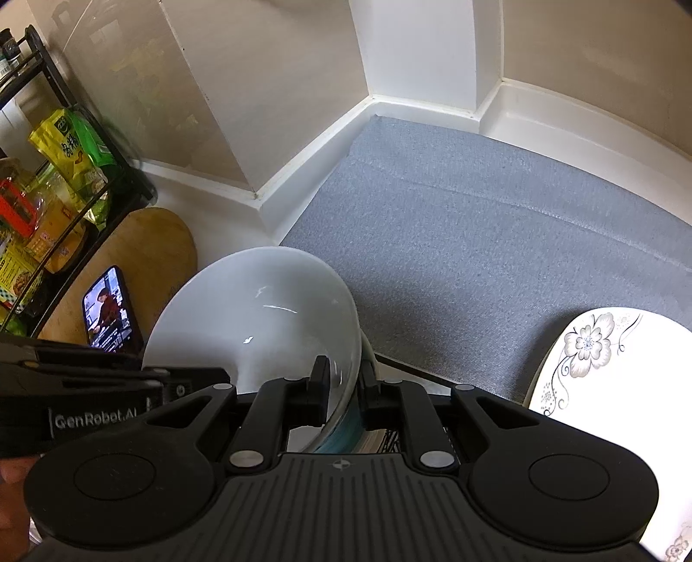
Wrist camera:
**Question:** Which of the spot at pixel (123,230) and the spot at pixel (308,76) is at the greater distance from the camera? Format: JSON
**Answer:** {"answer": "spot at pixel (123,230)"}

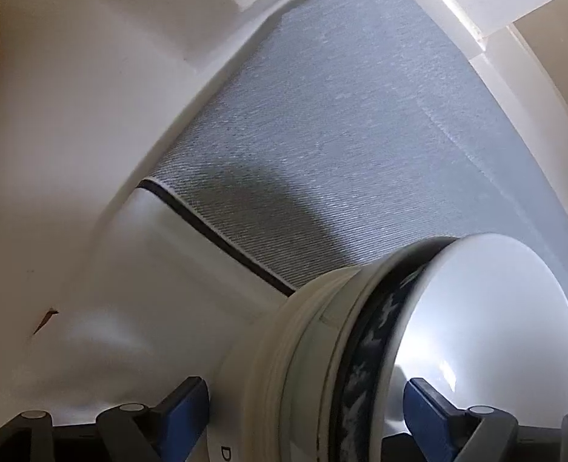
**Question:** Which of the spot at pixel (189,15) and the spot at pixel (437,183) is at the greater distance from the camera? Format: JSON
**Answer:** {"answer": "spot at pixel (437,183)"}

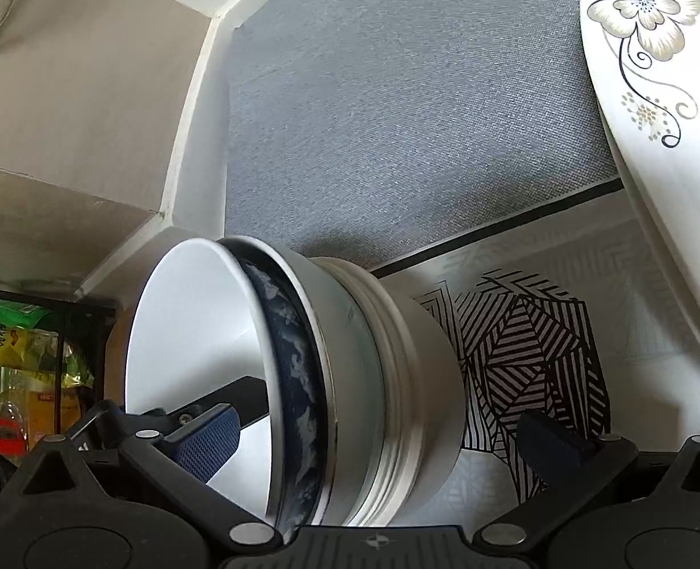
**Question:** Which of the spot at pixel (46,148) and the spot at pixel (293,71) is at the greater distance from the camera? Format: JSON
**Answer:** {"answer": "spot at pixel (293,71)"}

